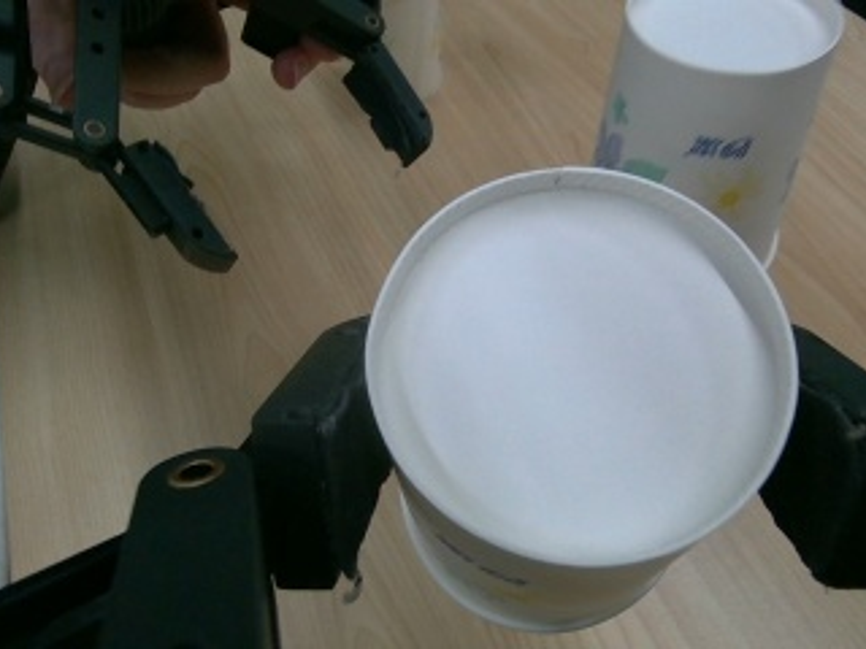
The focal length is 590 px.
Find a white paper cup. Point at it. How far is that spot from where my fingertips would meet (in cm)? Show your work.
Where the fingertips would meet: at (558, 368), depth: about 11.2 cm
White paper cup: at (723, 60), depth: about 14.1 cm
Forward = object depth - fingertip depth = 14.1 - 11.2 = 2.9 cm
Right of the fingertips: about 4.2 cm
Down from the fingertips: about -7.2 cm
Total distance = sqrt(forward^2 + right^2 + down^2) = sqrt(2.9^2 + 4.2^2 + (-7.2)^2) = 8.8 cm
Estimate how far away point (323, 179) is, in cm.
36.9
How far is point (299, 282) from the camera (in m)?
0.328
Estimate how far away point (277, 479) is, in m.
0.070
